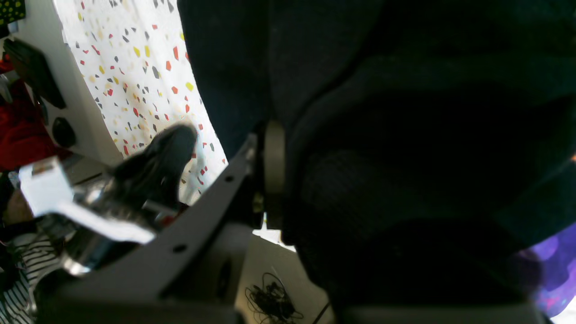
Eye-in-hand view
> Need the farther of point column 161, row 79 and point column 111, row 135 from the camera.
point column 111, row 135
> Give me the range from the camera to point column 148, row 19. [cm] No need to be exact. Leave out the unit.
25
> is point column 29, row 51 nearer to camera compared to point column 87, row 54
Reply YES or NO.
NO
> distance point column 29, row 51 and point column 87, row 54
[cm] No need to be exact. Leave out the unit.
29
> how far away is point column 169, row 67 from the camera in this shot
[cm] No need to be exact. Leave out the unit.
26
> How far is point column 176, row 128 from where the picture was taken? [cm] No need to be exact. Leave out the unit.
28
